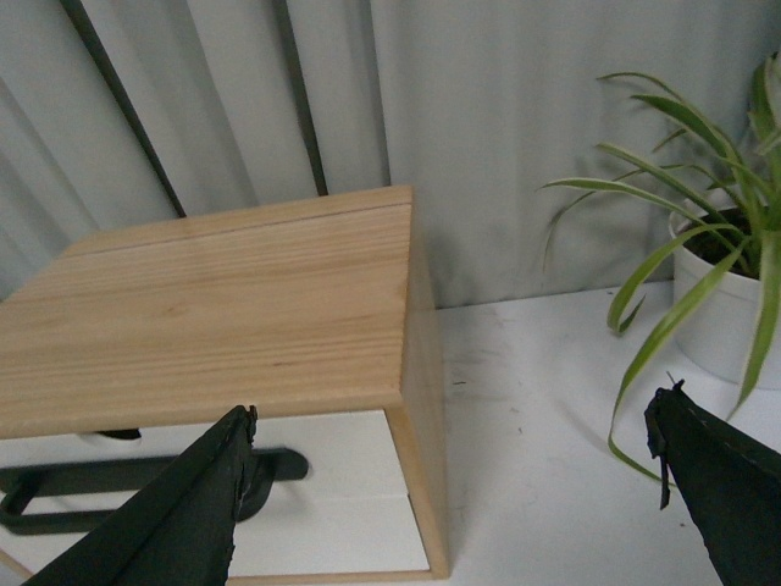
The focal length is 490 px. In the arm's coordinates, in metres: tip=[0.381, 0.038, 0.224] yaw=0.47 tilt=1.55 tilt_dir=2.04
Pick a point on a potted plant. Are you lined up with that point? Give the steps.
Potted plant: pixel (734, 241)
Spot straight below the gripper: below the image
Gap right in the image ≈ 0.270 m
Gap up in the image ≈ 0.316 m
Image right, in the arm's axes = (cos(yaw), sin(yaw)) = (cos(0.47), sin(0.47)) = (0.892, 0.453)
Image up, in the arm's axes = (-sin(yaw), cos(yaw)) = (-0.453, 0.892)
Move = gap right * image right + gap up * image up = 0.270 * (0.892, 0.453) + 0.316 * (-0.453, 0.892) = (0.098, 0.404) m
New position = tip + move = (0.381, 0.038) + (0.098, 0.404) = (0.479, 0.442) m
Length of the move = sqrt(0.098^2 + 0.404^2) = 0.416 m
Lined up (within 0.02 m)? 0.416 >= 0.02, so no
